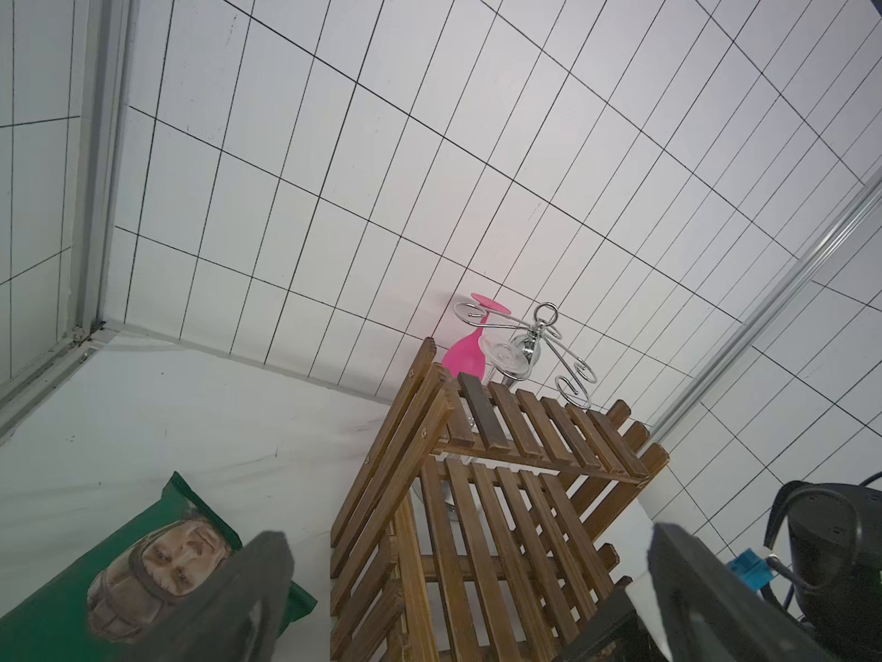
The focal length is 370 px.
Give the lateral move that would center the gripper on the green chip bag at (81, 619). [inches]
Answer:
left by 11 in
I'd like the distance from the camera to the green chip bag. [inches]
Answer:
around 11 in
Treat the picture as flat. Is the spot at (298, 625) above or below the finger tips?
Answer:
below
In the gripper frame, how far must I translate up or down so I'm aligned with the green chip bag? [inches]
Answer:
down by 8 in
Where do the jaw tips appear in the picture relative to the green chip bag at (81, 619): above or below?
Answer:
above
